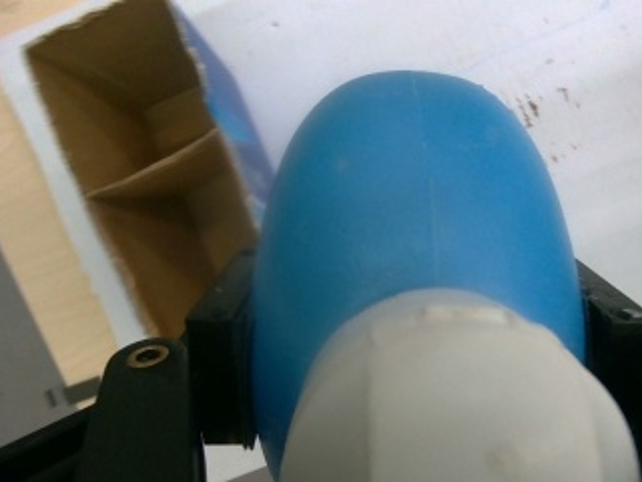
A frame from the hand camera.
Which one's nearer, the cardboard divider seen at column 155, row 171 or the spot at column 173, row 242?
The cardboard divider seen at column 155, row 171

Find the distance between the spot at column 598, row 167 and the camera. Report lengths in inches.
16.3 in

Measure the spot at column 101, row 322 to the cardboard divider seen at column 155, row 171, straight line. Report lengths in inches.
10.2 in

